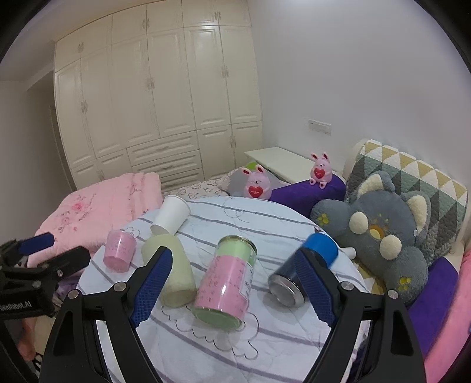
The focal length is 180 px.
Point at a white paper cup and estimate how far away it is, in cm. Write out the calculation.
Location: (174, 211)
Edge pixels: (158, 211), (182, 223)
Apparent span = sqrt((182 - 158)**2 + (223 - 211)**2) = 27 px
Real span ~ 6.0 cm
Distance from the camera = focal length * real span / apparent span = 180 * 6.0 / 27 = 40.0 cm
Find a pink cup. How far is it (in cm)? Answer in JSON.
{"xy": [120, 247], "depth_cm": 30.0}
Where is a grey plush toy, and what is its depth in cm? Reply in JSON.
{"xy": [383, 224], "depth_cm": 51.0}
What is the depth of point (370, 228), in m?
0.56
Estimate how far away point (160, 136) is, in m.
1.74
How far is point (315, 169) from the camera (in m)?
0.81
